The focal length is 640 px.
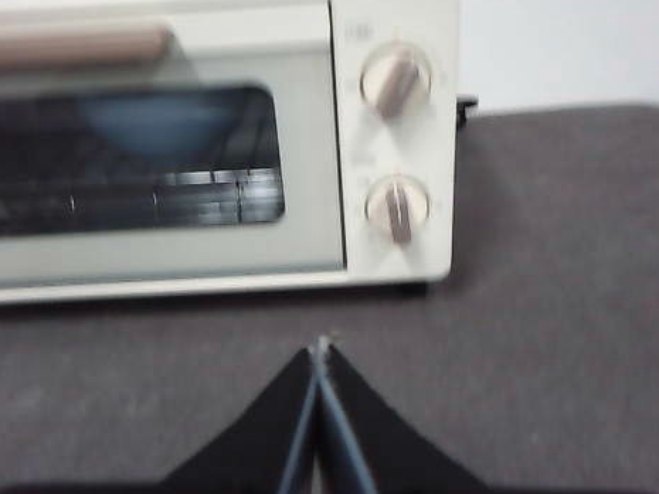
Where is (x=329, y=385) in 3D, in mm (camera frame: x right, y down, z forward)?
(0, 24, 110)

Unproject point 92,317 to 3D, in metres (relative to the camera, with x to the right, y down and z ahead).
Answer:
(-0.157, 0.047, 0.424)

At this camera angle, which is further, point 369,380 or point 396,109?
point 369,380

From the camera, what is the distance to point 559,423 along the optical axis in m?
0.320

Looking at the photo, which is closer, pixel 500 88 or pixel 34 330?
pixel 34 330

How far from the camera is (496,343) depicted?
0.378 metres

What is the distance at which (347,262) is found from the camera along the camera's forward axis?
0.389m

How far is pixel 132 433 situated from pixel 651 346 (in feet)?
0.951

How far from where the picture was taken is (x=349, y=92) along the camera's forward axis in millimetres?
335

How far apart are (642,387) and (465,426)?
0.326 feet

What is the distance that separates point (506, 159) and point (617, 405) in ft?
1.129

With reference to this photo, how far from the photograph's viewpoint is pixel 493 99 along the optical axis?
76.0cm

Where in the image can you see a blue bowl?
[163,122]

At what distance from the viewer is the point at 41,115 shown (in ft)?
1.131

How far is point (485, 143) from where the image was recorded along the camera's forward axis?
0.667 meters

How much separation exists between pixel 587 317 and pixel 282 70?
0.237 meters

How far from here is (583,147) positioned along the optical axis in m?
0.640

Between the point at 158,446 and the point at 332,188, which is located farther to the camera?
the point at 332,188
